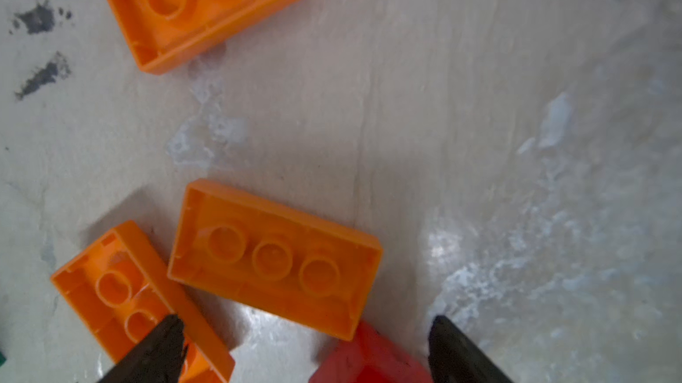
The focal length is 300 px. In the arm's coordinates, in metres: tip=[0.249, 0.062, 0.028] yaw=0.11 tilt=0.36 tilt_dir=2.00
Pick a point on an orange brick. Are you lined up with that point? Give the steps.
Orange brick: pixel (274, 258)
Where the gripper would land: (303, 336)
Offset right in the image ≈ -0.011 m
Offset up in the image ≈ 0.023 m
Image right, in the arm's axes = (cos(yaw), sin(yaw)) = (cos(0.11), sin(0.11)) = (0.994, 0.110)
Image up, in the arm's axes = (-sin(yaw), cos(yaw)) = (-0.110, 0.994)
Move = offset right × image right + offset up × image up = -0.011 × (0.994, 0.110) + 0.023 × (-0.110, 0.994) = (-0.013, 0.022) m
New position = tip + move = (0.249, 0.062) + (-0.013, 0.022) = (0.236, 0.084) m
Length of the move = √((-0.013)² + 0.022²) = 0.026 m
Lined up (within 0.02 m)? 0.026 ≥ 0.02, so no
